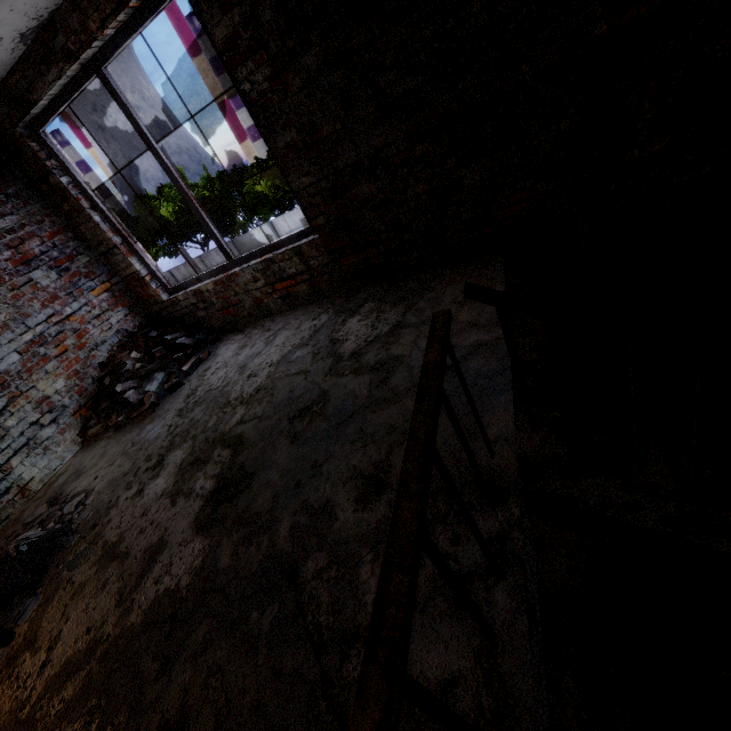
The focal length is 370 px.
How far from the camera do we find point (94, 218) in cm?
441

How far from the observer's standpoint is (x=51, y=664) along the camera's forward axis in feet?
6.47

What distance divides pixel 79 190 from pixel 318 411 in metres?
4.21

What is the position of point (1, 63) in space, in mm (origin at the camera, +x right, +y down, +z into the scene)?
(-3328, -2764, 3344)

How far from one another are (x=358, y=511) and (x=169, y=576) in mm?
1195

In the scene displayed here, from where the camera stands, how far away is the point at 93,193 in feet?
14.3

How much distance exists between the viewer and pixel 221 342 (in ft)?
16.0

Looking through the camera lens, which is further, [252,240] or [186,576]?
[252,240]

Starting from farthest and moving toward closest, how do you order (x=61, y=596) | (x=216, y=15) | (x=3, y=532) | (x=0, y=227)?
(x=0, y=227) → (x=3, y=532) → (x=216, y=15) → (x=61, y=596)

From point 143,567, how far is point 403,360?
2.12 meters

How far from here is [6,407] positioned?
3709mm

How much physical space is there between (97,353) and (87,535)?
2.58m

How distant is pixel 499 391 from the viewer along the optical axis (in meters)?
2.05

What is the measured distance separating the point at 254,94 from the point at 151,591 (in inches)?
148

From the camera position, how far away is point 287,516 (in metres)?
2.03

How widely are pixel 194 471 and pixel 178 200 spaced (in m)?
29.5

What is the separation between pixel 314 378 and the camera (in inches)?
120

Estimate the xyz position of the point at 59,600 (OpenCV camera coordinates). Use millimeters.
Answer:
(-1956, 1503, 2340)

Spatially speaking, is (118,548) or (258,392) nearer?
(118,548)

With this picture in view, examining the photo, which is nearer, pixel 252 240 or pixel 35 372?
pixel 35 372

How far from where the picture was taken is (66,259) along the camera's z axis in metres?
4.43

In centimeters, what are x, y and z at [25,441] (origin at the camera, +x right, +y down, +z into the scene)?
(-353, 79, 379)

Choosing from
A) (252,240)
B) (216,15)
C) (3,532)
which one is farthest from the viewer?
(252,240)
